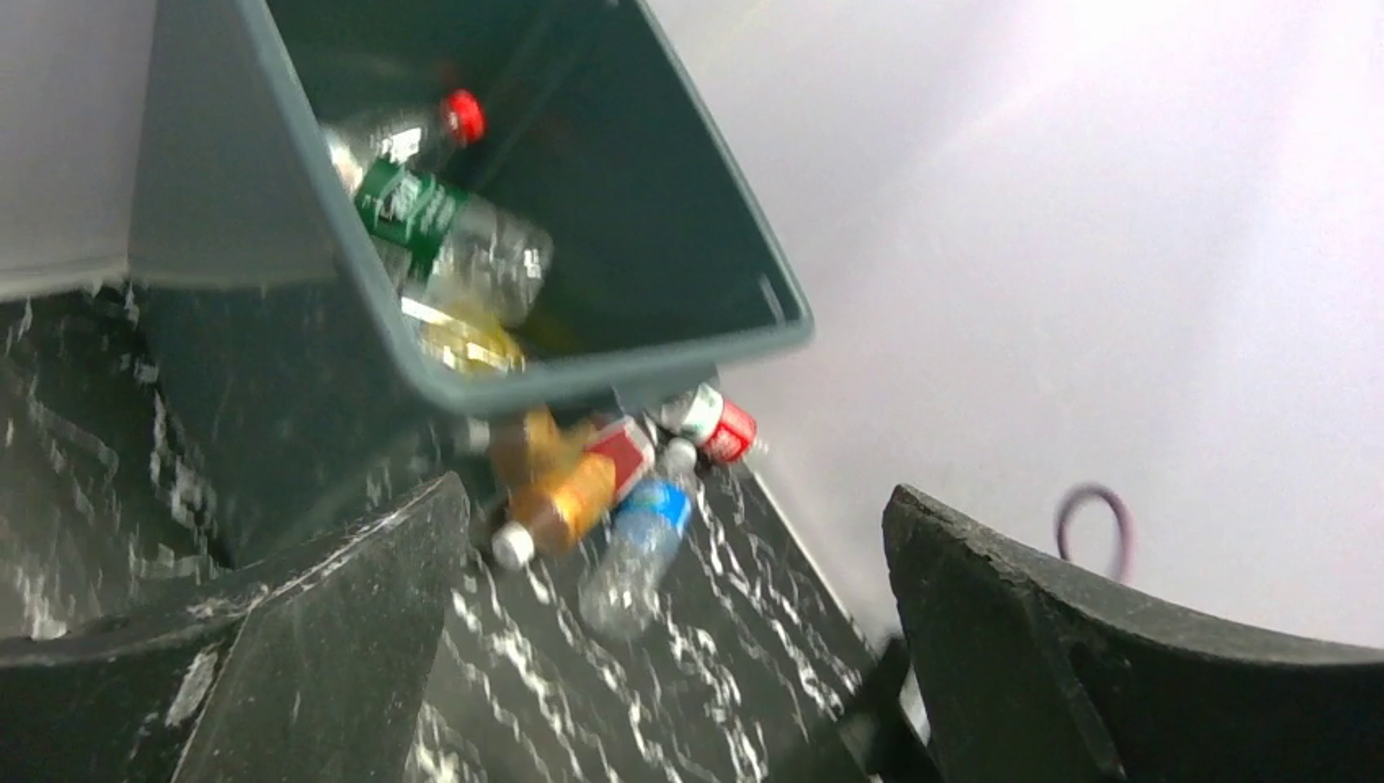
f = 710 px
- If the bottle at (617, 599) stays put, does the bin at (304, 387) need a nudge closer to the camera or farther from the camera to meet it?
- farther
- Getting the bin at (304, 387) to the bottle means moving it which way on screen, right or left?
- right
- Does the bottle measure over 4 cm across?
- yes
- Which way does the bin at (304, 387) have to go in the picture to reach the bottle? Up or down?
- down
